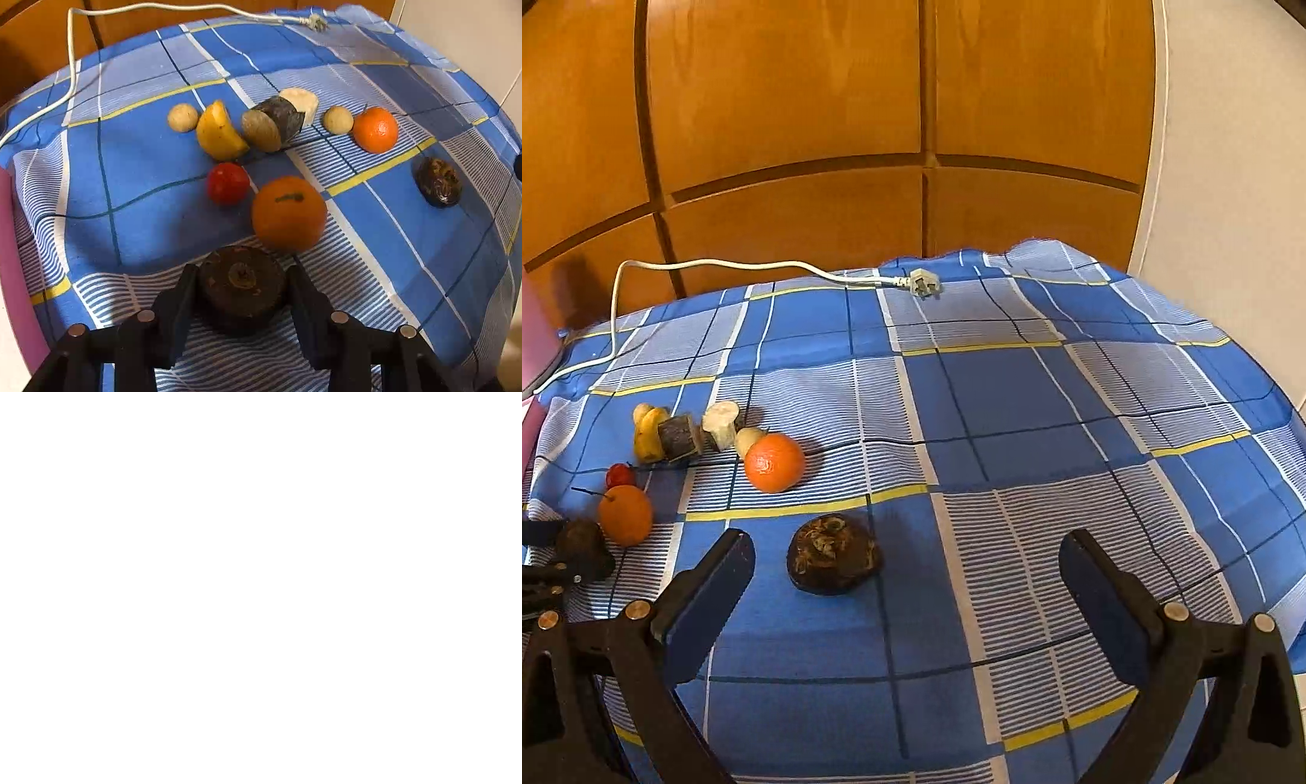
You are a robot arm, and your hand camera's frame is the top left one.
The z-distance from the camera to the red cherry tomato located at (227, 183) is 0.132 m.
The width across the red cherry tomato located at (227, 183) works out to 0.025 m.
